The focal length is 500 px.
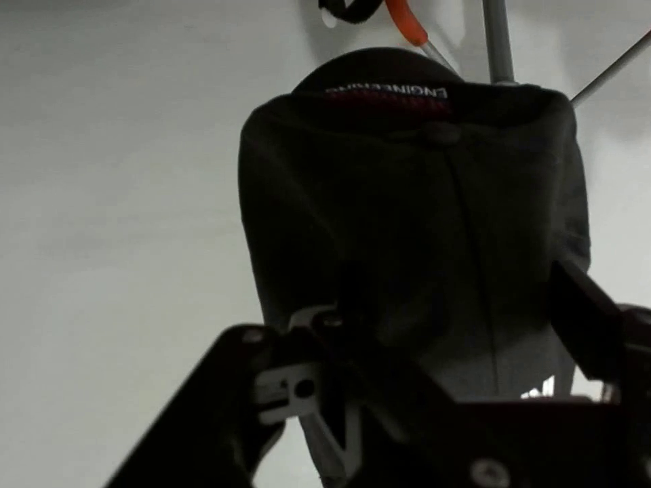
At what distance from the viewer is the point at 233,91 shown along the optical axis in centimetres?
83.5

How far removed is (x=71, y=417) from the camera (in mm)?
653

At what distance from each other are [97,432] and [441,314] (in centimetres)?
62.6

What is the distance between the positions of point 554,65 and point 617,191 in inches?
9.24

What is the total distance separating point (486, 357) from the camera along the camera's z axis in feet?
0.46

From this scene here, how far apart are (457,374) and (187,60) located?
2.852 feet

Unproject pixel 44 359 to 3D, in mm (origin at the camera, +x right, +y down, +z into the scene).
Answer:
(-368, 153, 692)

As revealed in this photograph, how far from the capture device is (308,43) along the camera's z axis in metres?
0.85

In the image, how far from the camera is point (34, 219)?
31.16 inches

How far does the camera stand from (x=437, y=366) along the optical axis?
0.449 feet

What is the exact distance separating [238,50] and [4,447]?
67.3 centimetres

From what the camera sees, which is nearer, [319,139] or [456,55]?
[319,139]

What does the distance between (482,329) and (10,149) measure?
0.93 m

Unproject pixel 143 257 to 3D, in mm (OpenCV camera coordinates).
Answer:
(-256, 19, 732)

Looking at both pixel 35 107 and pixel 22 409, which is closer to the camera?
pixel 22 409

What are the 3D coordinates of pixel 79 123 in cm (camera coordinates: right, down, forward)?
(-40.3, -20.0, 86.1)

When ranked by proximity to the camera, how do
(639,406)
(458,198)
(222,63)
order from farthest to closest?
(222,63) → (458,198) → (639,406)

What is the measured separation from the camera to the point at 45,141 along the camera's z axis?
85.5 centimetres

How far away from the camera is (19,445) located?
2.131 ft

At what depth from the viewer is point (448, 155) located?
15.7 centimetres

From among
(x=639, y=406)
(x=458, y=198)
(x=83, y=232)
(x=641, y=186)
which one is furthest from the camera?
(x=83, y=232)

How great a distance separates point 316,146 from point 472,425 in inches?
4.37

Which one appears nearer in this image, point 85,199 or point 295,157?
point 295,157
